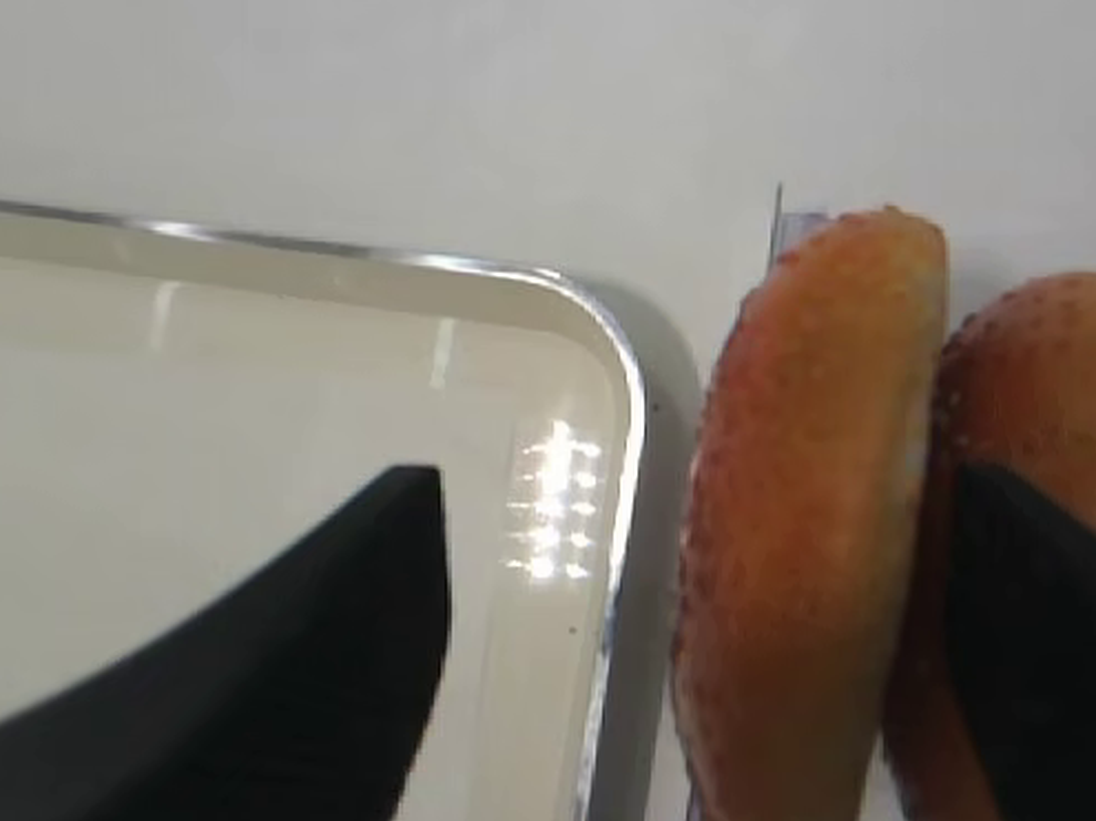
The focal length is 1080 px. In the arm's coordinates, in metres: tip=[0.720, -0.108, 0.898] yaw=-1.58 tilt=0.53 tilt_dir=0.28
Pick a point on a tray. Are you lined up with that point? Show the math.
Tray: pixel (379, 503)
Going straight down, the gripper lands at: (701, 531)
Offset right in the image ≈ -0.027 m
Offset up in the image ≈ 0.005 m
Image right, in the arm's axes = (cos(yaw), sin(yaw)) = (cos(-1.58), sin(-1.58)) = (-0.009, -1.000)
Image up, in the arm's axes = (-sin(yaw), cos(yaw)) = (1.000, -0.009)
Move = offset right × image right + offset up × image up = -0.027 × (-0.009, -1.000) + 0.005 × (1.000, -0.009) = (0.005, 0.027) m
Goal = tip + move = (0.720, -0.108) + (0.005, 0.027) = (0.725, -0.081) m
Length of the move = √(0.005² + 0.027²) = 0.027 m
Lined up (within 0.02 m)? 0.027 ≥ 0.02, so no
